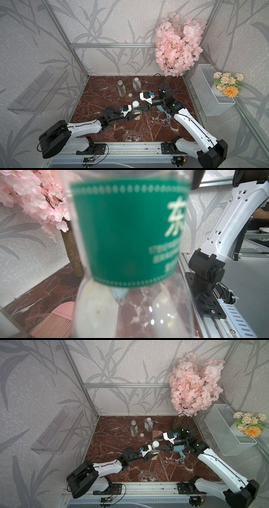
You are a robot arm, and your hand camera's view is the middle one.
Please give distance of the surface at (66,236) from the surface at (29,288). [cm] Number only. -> 34.5
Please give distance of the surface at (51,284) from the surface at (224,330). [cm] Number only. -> 69.7
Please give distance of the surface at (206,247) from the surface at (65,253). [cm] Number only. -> 80.9
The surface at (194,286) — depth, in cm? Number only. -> 35.6
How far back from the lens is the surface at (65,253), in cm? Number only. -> 67.3
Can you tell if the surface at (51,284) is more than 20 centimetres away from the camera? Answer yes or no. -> Yes.
